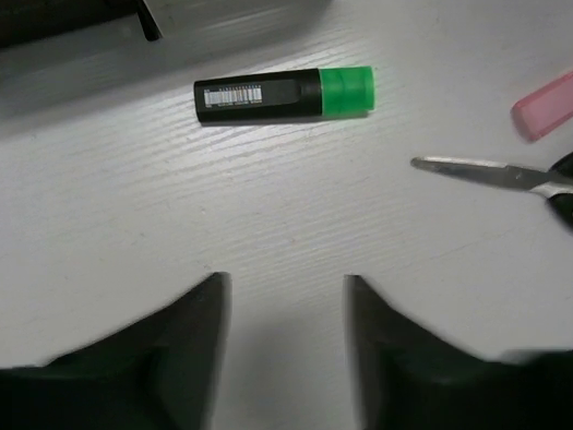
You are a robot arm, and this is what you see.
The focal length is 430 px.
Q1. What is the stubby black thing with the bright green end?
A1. a highlighter marker

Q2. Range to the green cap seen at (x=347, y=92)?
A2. 25.1 cm

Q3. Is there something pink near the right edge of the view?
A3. Yes, a pink object is partly visible at the right edge.

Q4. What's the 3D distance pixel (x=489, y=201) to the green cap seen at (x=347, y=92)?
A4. 11.8 cm

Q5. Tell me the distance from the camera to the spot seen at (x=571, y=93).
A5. 26.8 cm

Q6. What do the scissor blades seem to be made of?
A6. shiny metal

